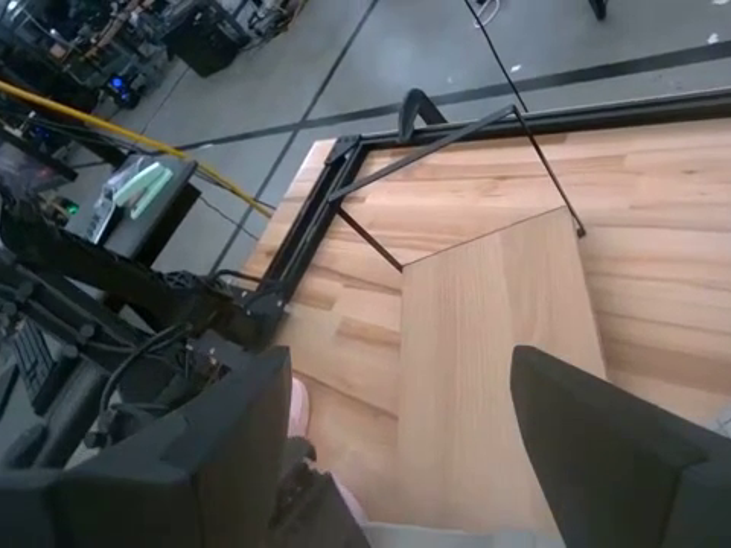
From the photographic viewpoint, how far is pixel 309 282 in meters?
0.782

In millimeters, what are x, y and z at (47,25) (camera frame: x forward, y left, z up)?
(4847, 3158, 2476)

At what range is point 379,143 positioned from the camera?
83.9 cm

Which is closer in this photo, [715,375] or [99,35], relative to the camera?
[715,375]

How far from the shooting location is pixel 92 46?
516.3 centimetres

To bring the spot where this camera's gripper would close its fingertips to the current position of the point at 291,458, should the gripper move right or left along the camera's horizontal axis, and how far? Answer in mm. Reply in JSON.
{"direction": "left", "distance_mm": 60}

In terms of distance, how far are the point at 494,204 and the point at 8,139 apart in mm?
806

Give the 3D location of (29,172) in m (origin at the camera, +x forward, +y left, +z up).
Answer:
(0.864, 0.596, 0.180)

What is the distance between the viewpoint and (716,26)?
62.28 inches

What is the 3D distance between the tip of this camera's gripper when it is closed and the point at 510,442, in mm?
342

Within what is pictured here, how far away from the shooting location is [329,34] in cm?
376.8

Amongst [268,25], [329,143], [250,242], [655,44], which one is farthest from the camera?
[268,25]

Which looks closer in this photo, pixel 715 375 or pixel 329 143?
pixel 715 375

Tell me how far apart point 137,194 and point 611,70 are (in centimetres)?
164.7

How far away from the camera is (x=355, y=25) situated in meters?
3.523

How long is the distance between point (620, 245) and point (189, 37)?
18.491ft

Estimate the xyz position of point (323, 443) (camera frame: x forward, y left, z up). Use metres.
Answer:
(0.596, 0.051, -0.206)

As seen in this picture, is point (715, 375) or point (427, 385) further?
point (427, 385)

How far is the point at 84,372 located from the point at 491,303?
872mm

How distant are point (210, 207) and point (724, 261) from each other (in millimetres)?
3435

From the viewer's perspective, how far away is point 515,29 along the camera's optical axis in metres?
2.245

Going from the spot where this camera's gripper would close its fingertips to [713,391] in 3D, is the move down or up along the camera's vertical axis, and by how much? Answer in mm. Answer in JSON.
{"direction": "down", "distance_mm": 72}

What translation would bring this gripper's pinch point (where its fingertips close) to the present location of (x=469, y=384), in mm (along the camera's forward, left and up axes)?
(353, -88, -84)

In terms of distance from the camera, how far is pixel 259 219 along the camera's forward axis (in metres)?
2.985

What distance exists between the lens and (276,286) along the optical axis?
0.795 m

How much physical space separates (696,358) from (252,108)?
13.376 ft

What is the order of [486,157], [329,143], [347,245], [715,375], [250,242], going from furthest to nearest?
[250,242], [329,143], [347,245], [486,157], [715,375]
